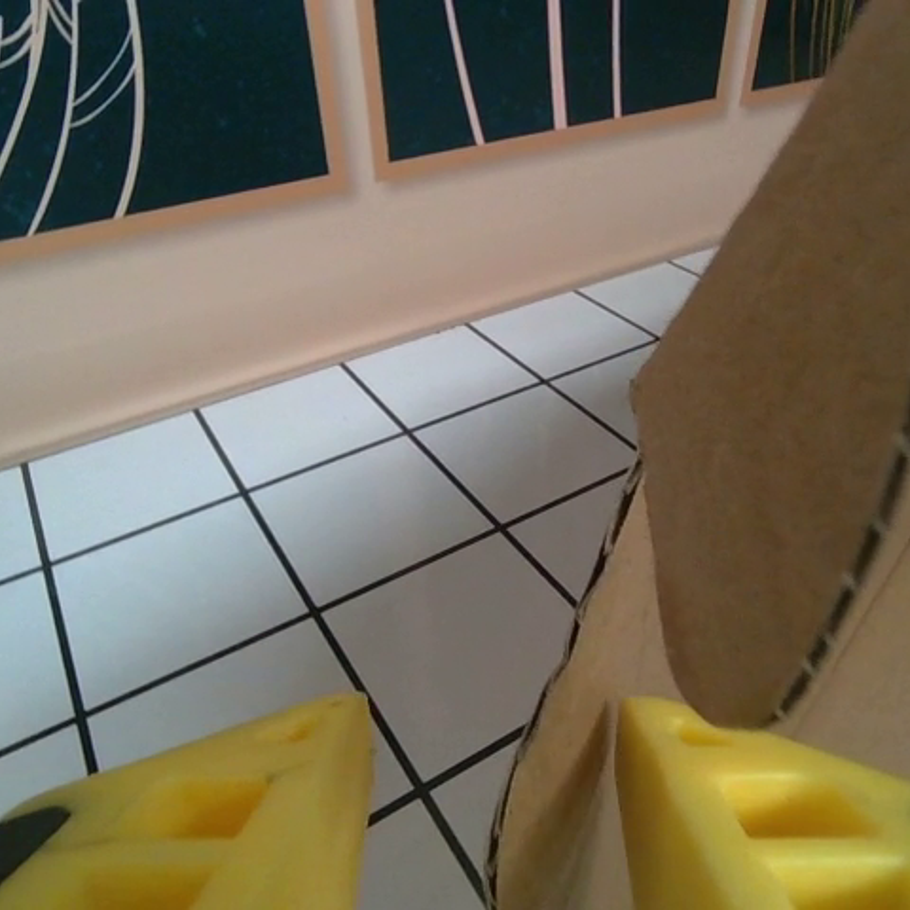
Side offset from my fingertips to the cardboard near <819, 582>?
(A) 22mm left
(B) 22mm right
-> (B) 22mm right
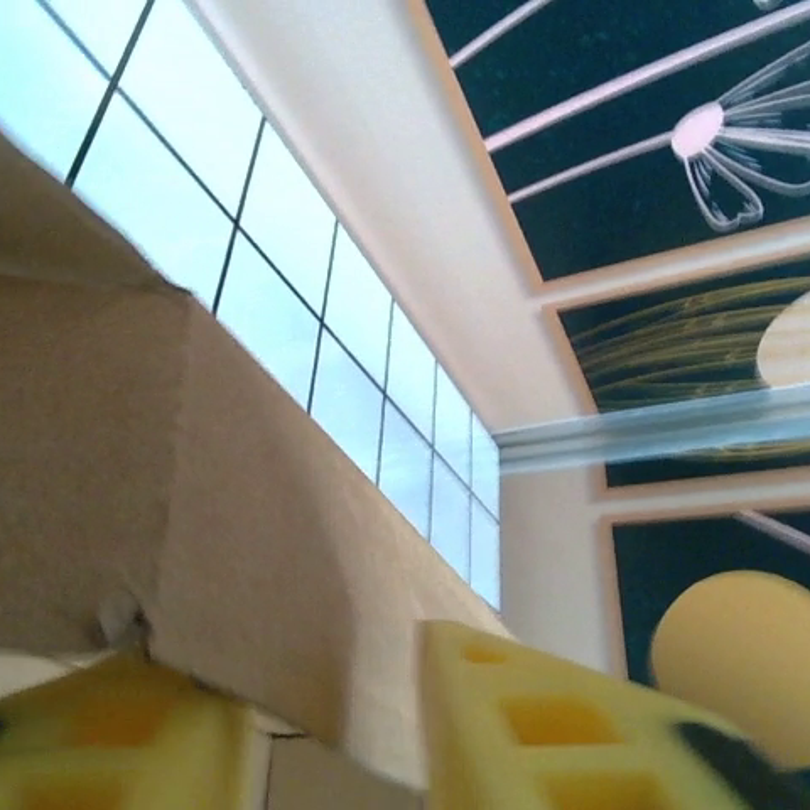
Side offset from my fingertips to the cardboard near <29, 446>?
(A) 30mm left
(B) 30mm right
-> (A) 30mm left
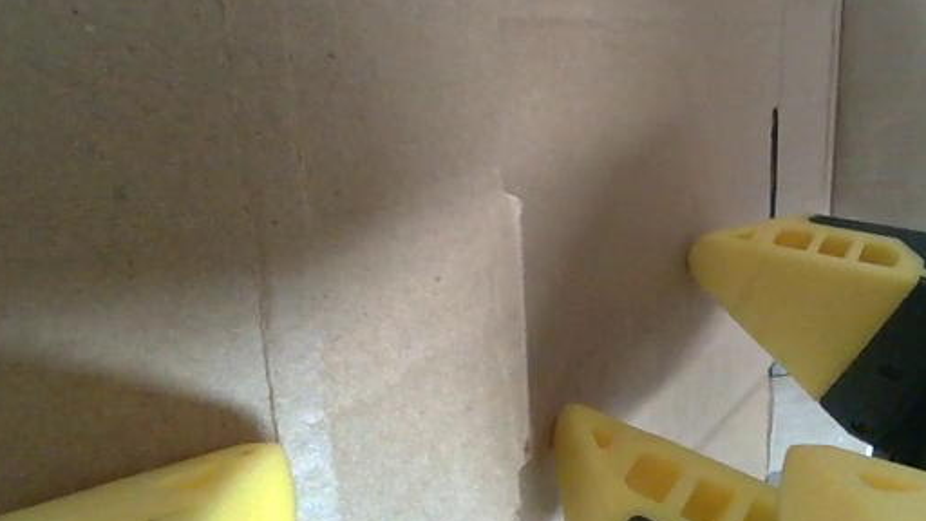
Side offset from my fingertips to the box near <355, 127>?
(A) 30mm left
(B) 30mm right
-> (A) 30mm left
